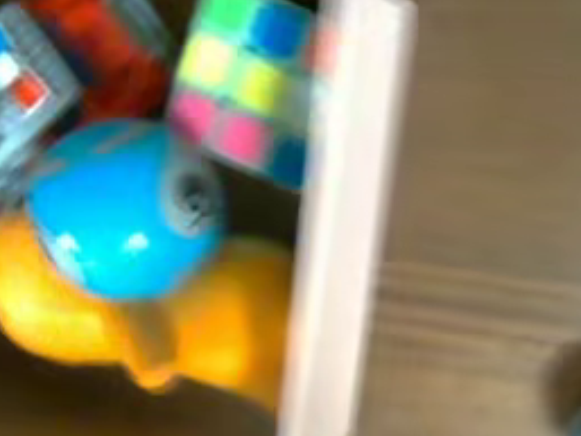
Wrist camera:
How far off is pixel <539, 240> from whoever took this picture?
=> 28.6 centimeters
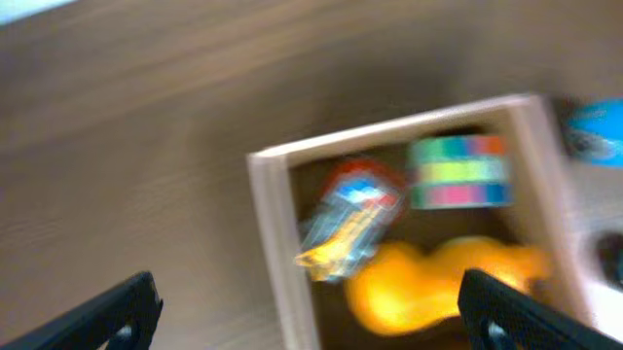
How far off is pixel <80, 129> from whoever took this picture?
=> 33.7 centimeters
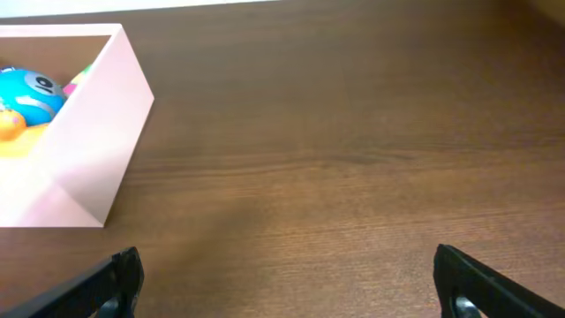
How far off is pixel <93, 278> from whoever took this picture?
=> 7.4 centimeters
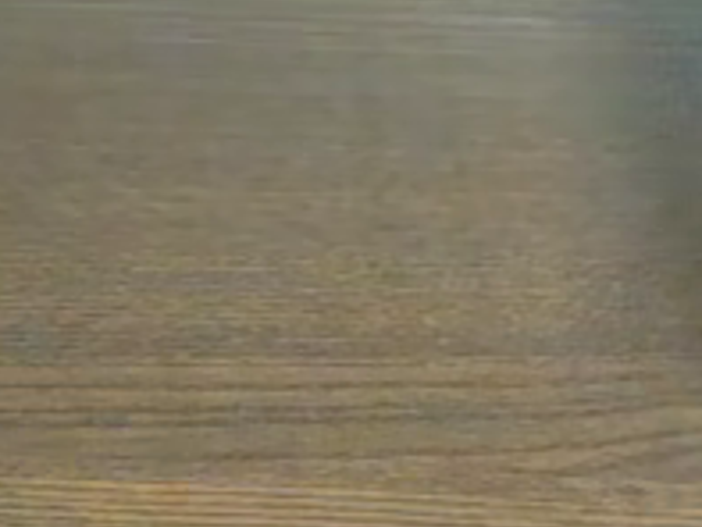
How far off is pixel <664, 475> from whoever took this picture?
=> 28.8 centimeters
